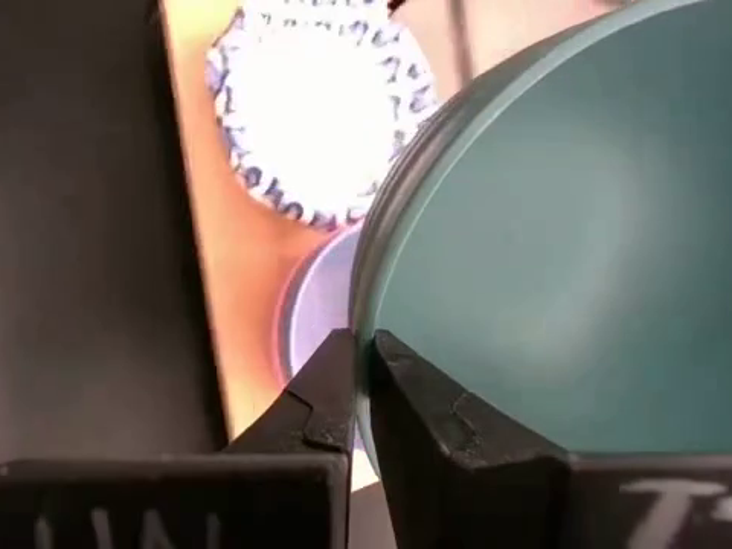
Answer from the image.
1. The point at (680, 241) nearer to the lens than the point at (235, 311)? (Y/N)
Y
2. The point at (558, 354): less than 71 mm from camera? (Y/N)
N
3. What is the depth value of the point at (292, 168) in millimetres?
It's 389 mm away.
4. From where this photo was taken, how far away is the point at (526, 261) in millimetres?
150 mm from the camera.
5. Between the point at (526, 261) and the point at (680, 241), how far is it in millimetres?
Close to 49 mm.
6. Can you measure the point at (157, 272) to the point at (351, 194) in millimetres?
approx 163 mm
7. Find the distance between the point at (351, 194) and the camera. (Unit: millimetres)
Close to 400 mm.
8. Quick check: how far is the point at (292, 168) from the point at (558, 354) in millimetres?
About 278 mm.
